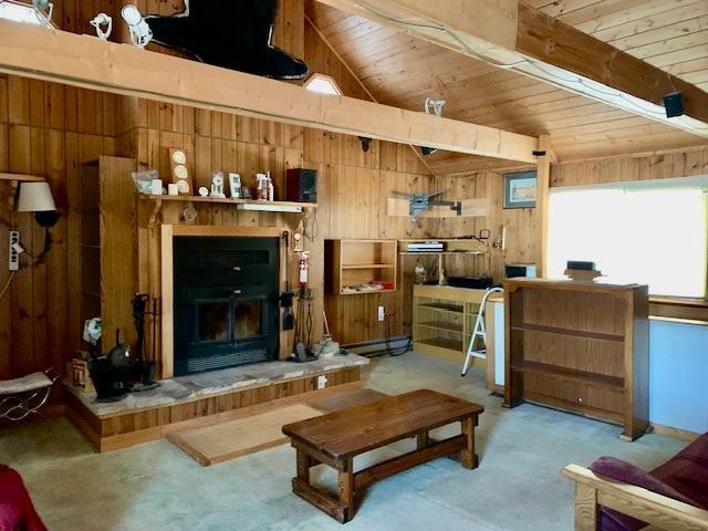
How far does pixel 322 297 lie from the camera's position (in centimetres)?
527

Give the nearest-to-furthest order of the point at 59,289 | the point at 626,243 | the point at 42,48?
the point at 42,48, the point at 59,289, the point at 626,243

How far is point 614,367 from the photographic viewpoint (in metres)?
4.13

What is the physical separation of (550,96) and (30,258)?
181 inches

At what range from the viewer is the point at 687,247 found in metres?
4.61

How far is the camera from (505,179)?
19.8ft

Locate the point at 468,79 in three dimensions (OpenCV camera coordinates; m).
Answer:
(1.10, -1.79, 4.97)

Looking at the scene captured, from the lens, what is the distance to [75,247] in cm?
433

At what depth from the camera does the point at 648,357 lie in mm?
3949

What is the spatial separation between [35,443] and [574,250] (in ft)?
16.8

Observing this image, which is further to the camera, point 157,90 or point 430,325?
point 430,325

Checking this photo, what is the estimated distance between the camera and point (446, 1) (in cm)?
200

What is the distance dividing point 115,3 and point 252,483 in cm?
397

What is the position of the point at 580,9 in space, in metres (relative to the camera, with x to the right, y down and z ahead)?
(1.60, -1.82, 3.67)

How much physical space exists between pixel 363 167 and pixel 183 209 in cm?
252

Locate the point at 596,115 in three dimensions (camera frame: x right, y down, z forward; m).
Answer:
(2.17, -1.34, 4.63)

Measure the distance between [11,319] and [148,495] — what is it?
2106mm

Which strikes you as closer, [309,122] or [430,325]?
[309,122]

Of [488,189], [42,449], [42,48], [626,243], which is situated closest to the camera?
[42,48]

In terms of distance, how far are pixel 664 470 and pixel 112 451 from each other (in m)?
3.25

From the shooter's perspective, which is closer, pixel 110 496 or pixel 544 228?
pixel 110 496

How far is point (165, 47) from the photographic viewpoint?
4262 millimetres

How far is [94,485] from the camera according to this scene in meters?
3.01
